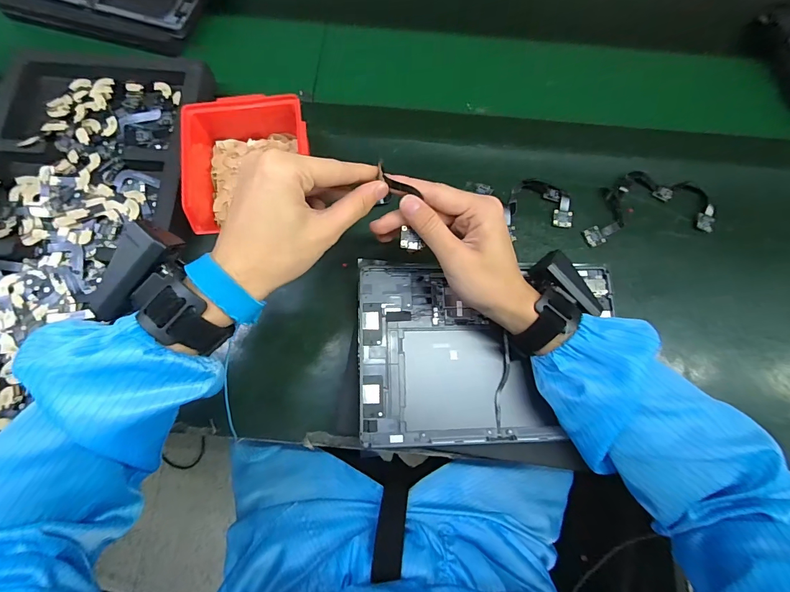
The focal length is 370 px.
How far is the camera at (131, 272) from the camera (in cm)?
25.5
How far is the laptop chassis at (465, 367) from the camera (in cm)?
35.6
